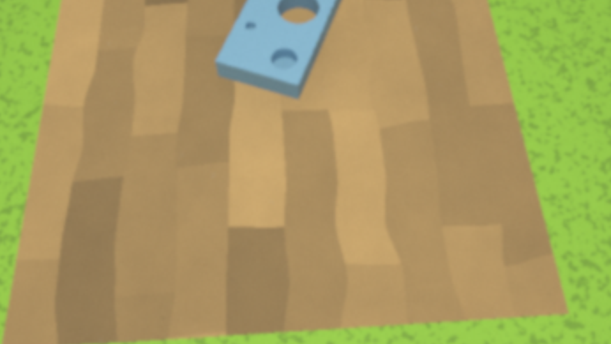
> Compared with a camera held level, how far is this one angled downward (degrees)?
63 deg
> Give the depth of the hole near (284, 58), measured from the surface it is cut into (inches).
0.4 in
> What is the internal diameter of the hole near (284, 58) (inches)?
0.7 in
